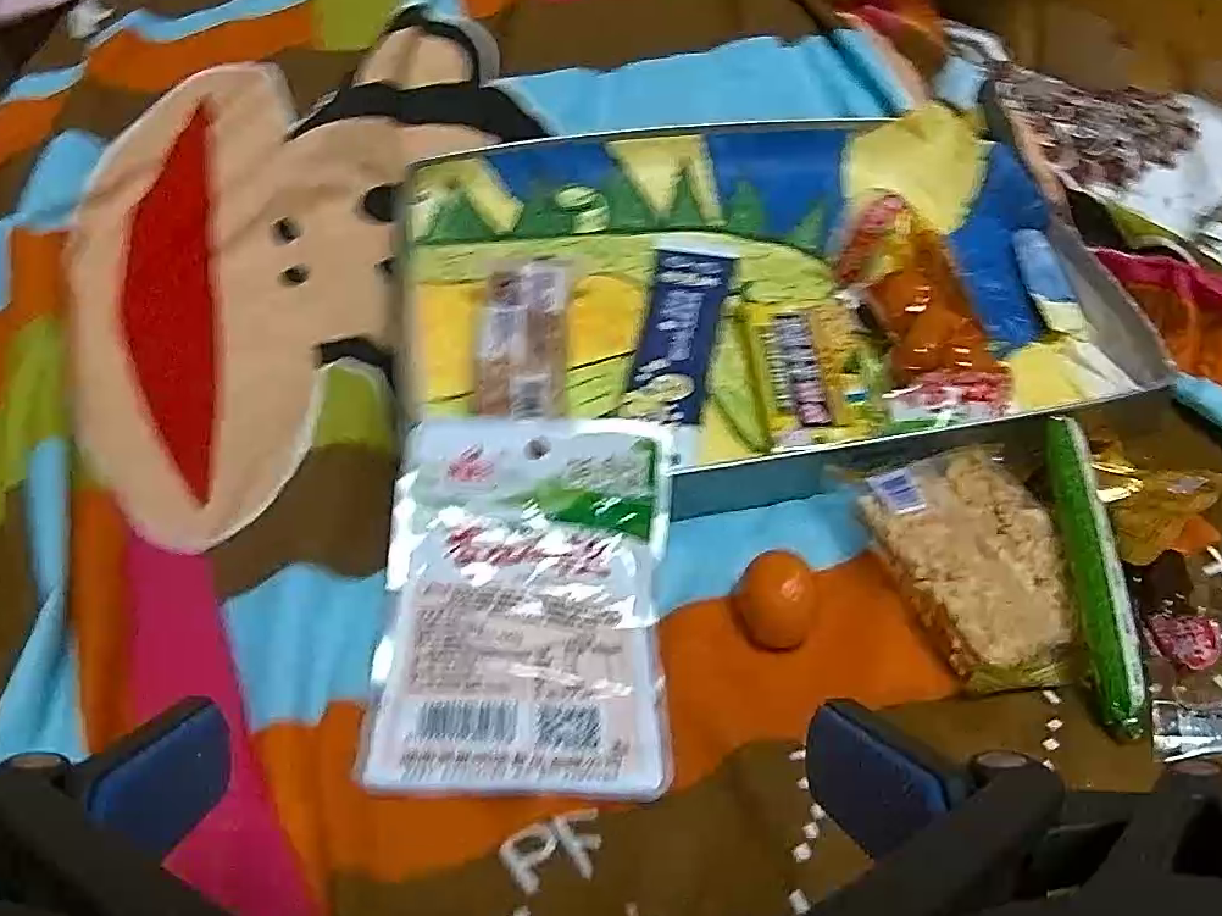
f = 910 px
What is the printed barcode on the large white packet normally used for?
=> Scanning to identify the product
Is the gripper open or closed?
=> The gripper is open, with its two jaws wide apart.
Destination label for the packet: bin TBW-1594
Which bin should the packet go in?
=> Bin TBW-1594
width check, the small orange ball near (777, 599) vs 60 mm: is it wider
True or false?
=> False
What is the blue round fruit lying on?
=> The round fruit is orange, not blue, and it lies on the striped blanket.
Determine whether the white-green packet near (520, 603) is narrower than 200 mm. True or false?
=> True
